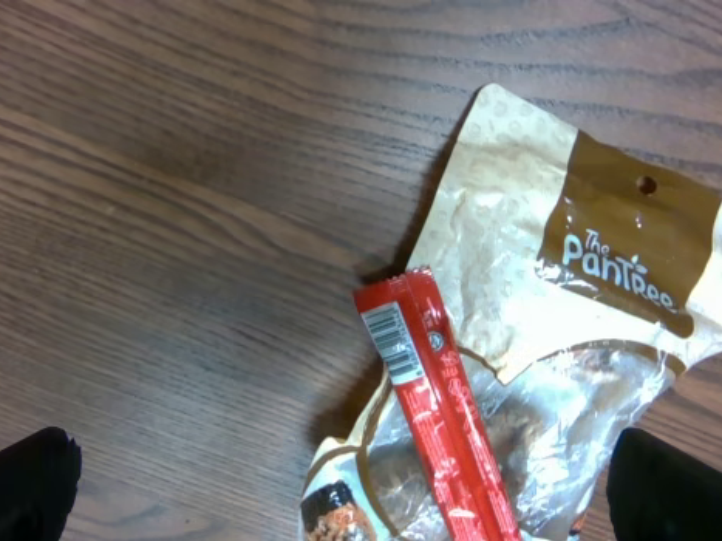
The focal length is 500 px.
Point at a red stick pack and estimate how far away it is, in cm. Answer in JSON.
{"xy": [399, 303], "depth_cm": 20.2}
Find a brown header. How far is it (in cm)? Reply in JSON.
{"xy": [630, 226], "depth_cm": 19.4}
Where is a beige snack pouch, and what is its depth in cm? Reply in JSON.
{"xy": [605, 269], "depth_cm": 19.2}
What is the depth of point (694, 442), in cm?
24.2
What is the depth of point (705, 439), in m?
0.241
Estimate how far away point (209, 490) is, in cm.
25.0
